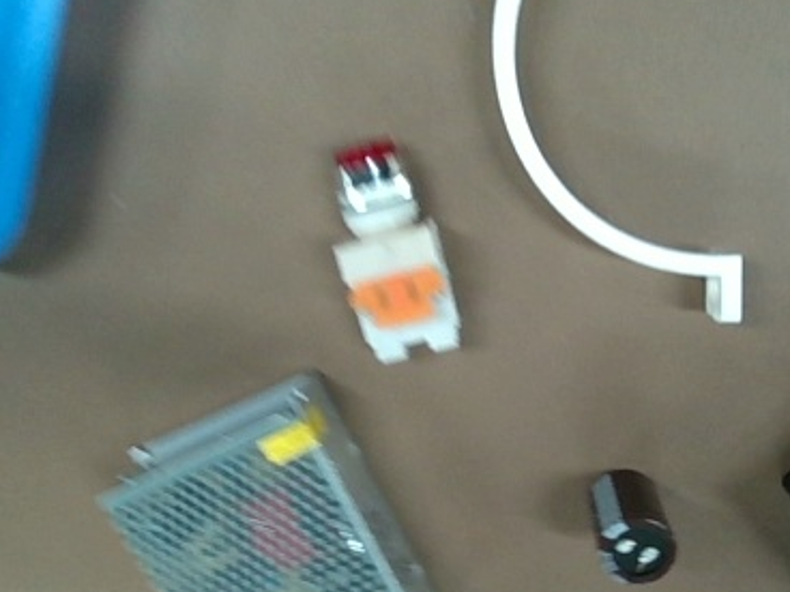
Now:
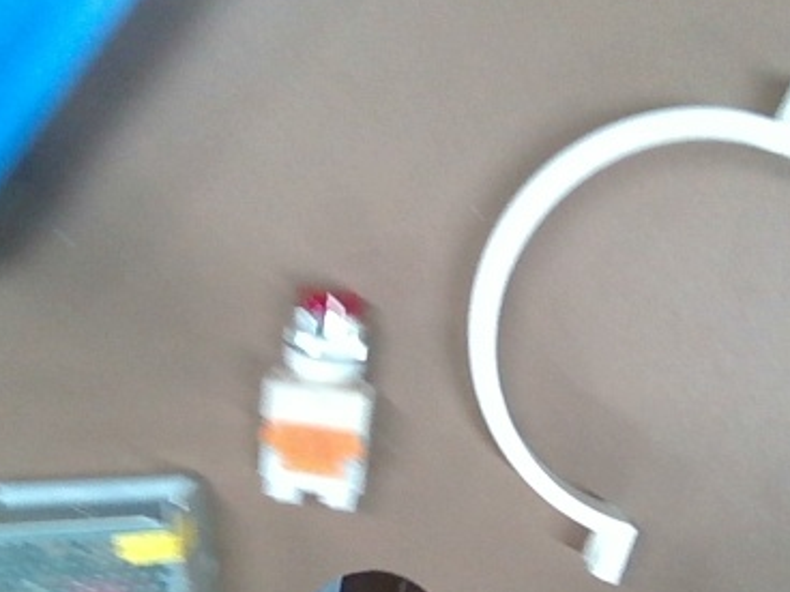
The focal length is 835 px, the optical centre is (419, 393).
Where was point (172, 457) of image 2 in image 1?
[285, 364]
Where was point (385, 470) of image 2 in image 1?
[479, 299]
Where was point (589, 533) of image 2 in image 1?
[702, 281]
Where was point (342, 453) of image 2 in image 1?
[427, 291]
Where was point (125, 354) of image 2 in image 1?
[207, 285]
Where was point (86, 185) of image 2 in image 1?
[114, 143]
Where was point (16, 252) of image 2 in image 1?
[80, 230]
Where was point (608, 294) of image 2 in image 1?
[631, 37]
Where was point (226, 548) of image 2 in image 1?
[364, 430]
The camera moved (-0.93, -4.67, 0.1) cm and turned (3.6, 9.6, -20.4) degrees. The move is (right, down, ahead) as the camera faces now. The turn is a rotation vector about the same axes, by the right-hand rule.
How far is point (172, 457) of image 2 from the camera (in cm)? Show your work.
In image 1: (285, 364)
Lens distortion: small
Without the rotation = (285, 364) rotated by (-3.6, -9.6, 20.4) degrees = (150, 343)
Shift in y = 343 - 457 = -114 px
Pixels from centre = 343 - 393 = -50 px
Depth = (focal length * move down - pixels from centre * move ahead) / shift = (835 * (-4.67) - (-50) * 0.1) / (-114) = (-3899.45 - (-5)) / (-114) = -3894.45 / (-114) = 34.2 cm
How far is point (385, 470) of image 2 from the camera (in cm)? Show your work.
In image 1: (479, 299)
Lens distortion: small
Without the rotation = (479, 299) rotated by (-3.6, -9.6, 20.4) degrees = (361, 353)
Shift in y = 353 - 470 = -117 px
Pixels from centre = 353 - 393 = -40 px
Depth = (focal length * move down - pixels from centre * move ahead) / shift = (835 * (-4.67) - (-40) * 0.1) / (-117) = (-3899.45 - (-4)) / (-117) = -3895.45 / (-117) = 33.3 cm
